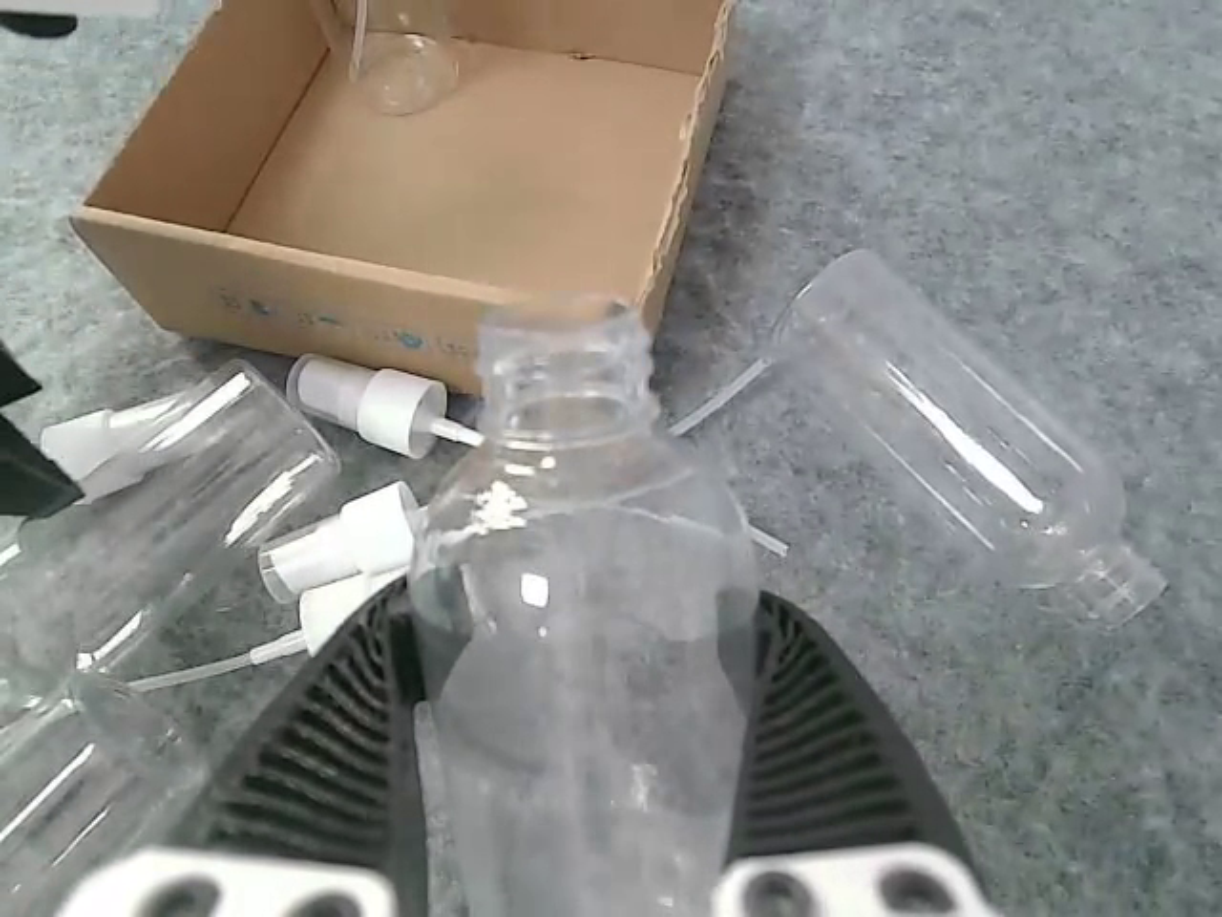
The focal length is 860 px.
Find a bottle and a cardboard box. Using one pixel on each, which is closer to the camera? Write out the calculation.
Bottle: pixel (978, 453), depth ≈ 25.5 cm
Cardboard box: pixel (270, 214), depth ≈ 30.8 cm
Comparison: 25.5 < 30.8
Closer to the camera: bottle
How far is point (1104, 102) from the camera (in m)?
0.326
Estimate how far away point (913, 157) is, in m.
0.315
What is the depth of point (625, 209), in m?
0.308
